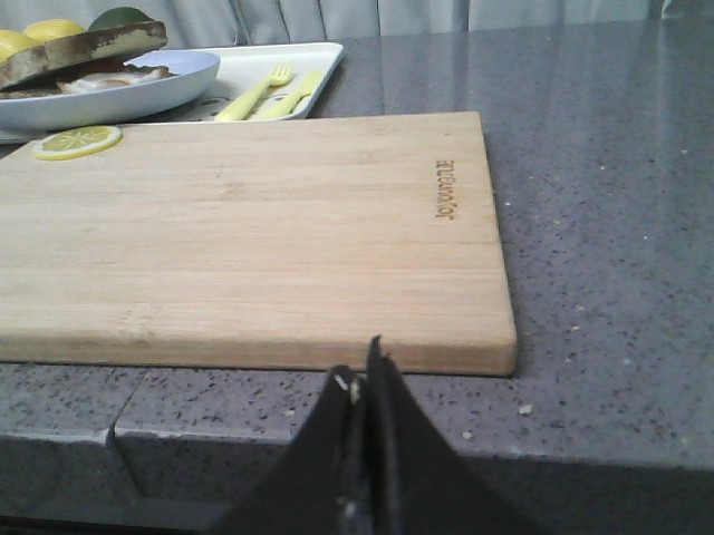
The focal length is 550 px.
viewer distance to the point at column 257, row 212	29 cm.
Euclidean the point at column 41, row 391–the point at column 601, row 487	20 cm.
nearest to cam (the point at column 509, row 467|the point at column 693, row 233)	The point at column 509, row 467.
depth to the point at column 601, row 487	17 cm.
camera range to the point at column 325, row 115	46 cm.
